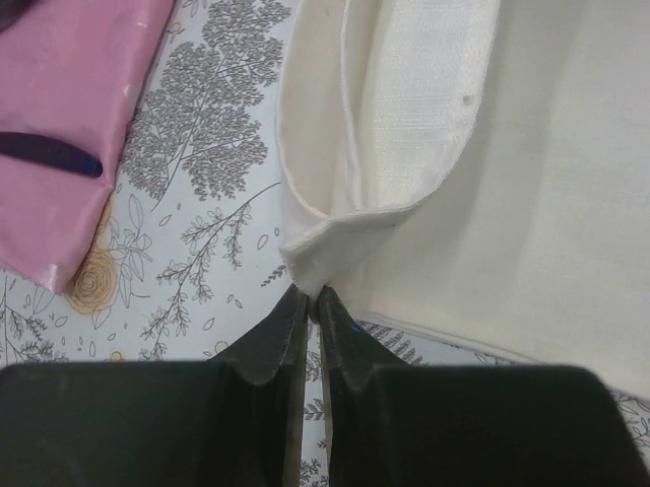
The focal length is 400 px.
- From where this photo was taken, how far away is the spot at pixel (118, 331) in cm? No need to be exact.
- Approximately 22 centimeters
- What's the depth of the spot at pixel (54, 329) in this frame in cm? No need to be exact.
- Approximately 23 centimeters
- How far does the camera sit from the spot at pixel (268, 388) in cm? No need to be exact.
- Approximately 6 centimeters
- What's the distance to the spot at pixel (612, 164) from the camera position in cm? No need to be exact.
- Approximately 16 centimeters
